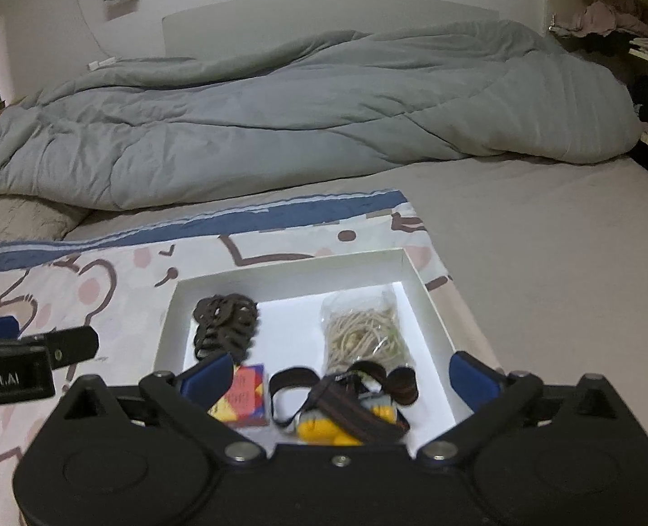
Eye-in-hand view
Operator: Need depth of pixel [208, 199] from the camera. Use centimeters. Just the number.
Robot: 61
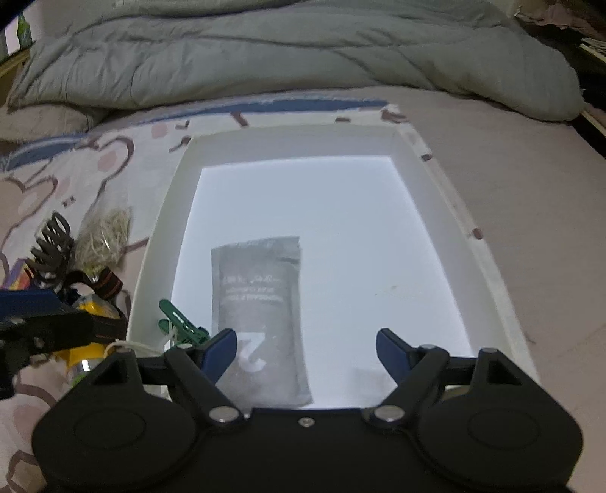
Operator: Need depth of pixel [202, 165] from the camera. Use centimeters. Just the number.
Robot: 34
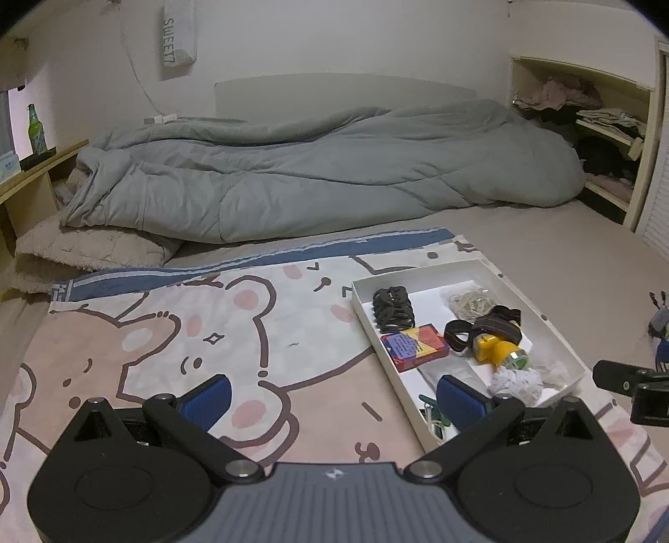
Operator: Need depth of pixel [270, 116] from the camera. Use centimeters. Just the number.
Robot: 101
